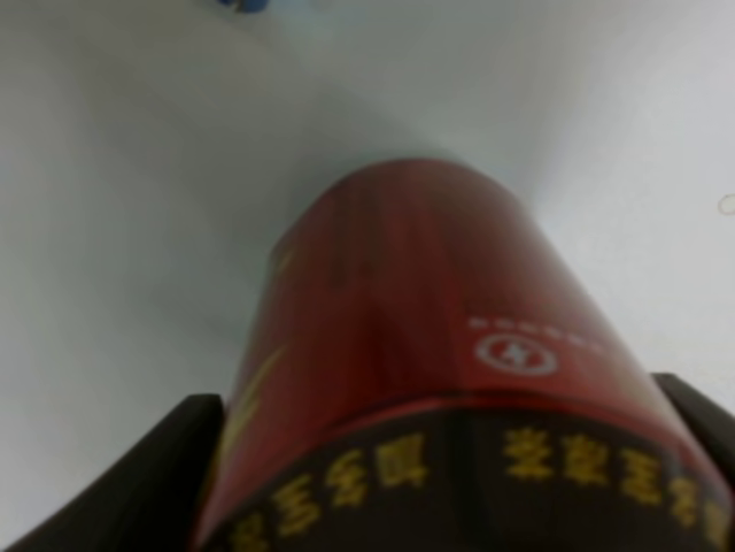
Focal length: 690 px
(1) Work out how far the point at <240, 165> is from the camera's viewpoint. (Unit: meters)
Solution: 0.150 m
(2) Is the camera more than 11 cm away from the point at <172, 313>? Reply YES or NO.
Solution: YES
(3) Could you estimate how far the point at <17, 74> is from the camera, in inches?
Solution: 5.6 in
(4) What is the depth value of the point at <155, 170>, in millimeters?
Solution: 150 mm
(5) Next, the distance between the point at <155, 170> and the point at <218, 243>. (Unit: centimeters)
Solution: 2.1 cm
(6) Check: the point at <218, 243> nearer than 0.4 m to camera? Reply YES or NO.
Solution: YES
